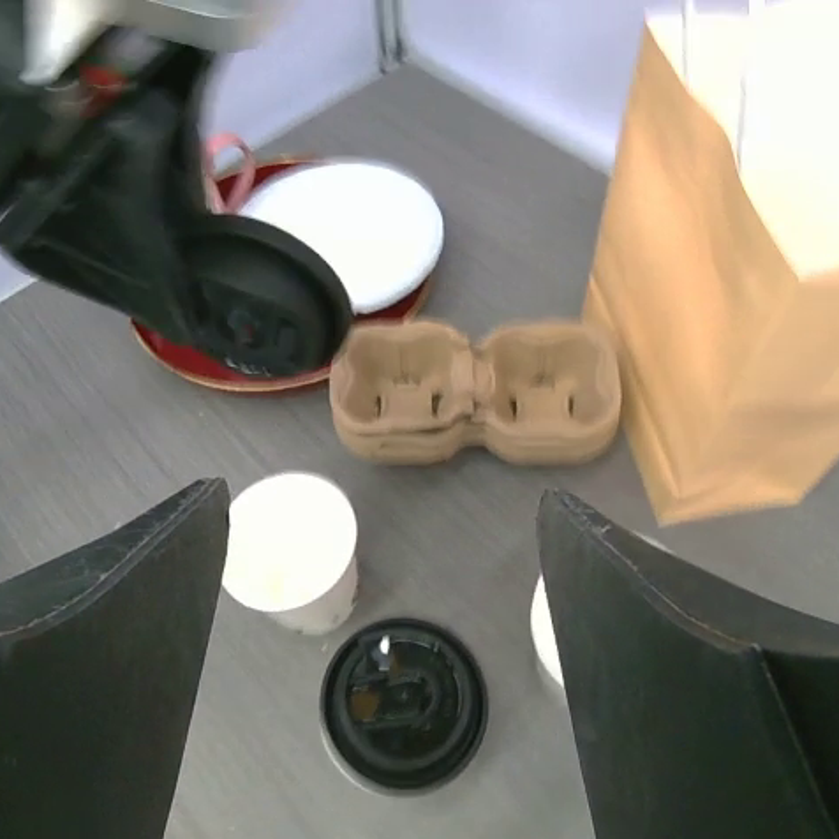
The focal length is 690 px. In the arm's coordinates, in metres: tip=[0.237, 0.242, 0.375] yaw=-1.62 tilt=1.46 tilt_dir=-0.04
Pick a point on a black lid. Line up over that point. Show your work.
Black lid: at (402, 705)
Spot straight below the gripper: (424, 718)
Offset right in the image ≈ -0.011 m
Offset up in the image ≈ 0.005 m
Image right, in the arm's axes = (cos(yaw), sin(yaw)) = (cos(-1.62), sin(-1.62)) = (-0.049, -0.999)
Image up, in the arm's axes = (-sin(yaw), cos(yaw)) = (0.999, -0.049)
Move = offset right × image right + offset up × image up = -0.011 × (-0.049, -0.999) + 0.005 × (0.999, -0.049) = (0.006, 0.011) m
Target = tip + move = (0.237, 0.242) + (0.006, 0.011) = (0.243, 0.253) m
Distance to move = √(0.006² + 0.011²) = 0.013 m
Lined up before the move (within 0.02 m)? 0.013 < 0.02, so yes
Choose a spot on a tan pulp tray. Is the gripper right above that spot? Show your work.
Tan pulp tray: at (418, 395)
Spot straight below the gripper: (424, 718)
Offset right in the image ≈ -0.002 m
Offset up in the image ≈ 0.258 m
Image right, in the arm's axes = (cos(yaw), sin(yaw)) = (cos(-1.62), sin(-1.62)) = (-0.049, -0.999)
Image up, in the arm's axes = (-sin(yaw), cos(yaw)) = (0.999, -0.049)
Move = offset right × image right + offset up × image up = -0.002 × (-0.049, -0.999) + 0.258 × (0.999, -0.049) = (0.258, -0.011) m
Target = tip + move = (0.237, 0.242) + (0.258, -0.011) = (0.495, 0.231) m
Distance to move = √(0.258² + (-0.011)²) = 0.258 m
Lined up (within 0.02 m)? 0.258 ≥ 0.02, so no
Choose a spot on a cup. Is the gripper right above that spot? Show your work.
Cup: at (293, 527)
Spot straight below the gripper: (424, 718)
Offset right in the image ≈ -0.079 m
Offset up in the image ≈ 0.114 m
Image right, in the arm's axes = (cos(yaw), sin(yaw)) = (cos(-1.62), sin(-1.62)) = (-0.049, -0.999)
Image up, in the arm's axes = (-sin(yaw), cos(yaw)) = (0.999, -0.049)
Move = offset right × image right + offset up × image up = -0.079 × (-0.049, -0.999) + 0.114 × (0.999, -0.049) = (0.118, 0.073) m
Target = tip + move = (0.237, 0.242) + (0.118, 0.073) = (0.355, 0.315) m
Distance to move = √(0.118² + 0.073²) = 0.139 m
Lined up (within 0.02 m)? 0.139 ≥ 0.02, so no
